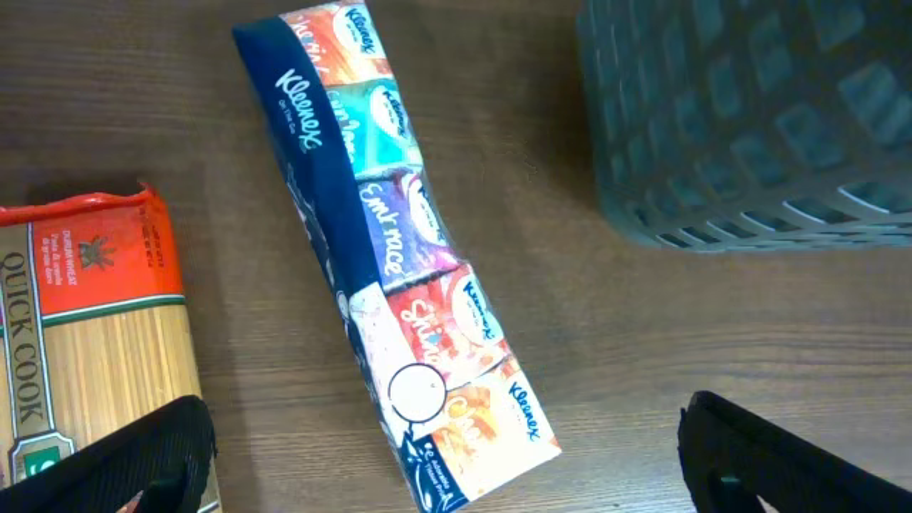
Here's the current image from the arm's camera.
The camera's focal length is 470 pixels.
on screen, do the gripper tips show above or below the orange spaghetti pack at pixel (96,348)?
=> below
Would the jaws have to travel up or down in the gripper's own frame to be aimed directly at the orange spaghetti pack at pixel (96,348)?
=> down
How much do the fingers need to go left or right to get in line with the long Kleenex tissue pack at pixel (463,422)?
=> 4 mm right
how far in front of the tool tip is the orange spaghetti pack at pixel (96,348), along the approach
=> 105 mm
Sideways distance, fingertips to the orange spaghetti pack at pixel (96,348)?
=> 171 mm left
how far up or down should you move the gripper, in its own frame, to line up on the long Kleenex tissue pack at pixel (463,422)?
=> 91 mm down
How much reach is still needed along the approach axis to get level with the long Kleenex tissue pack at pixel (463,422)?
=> 89 mm
